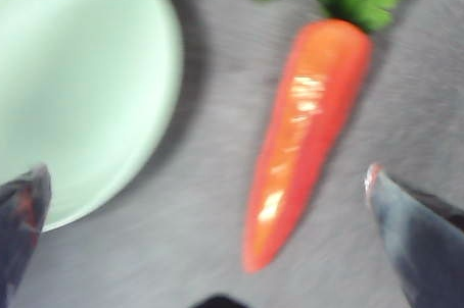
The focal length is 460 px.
Toward the carrot @ (307, 124): must the green plate @ (56, 86) shift left or right in the frame?
[a] left [b] right
b
Will the fingertips stop short of the green plate @ (56, 86) if the gripper is pushed forward 40 cm?
[a] No [b] Yes
a
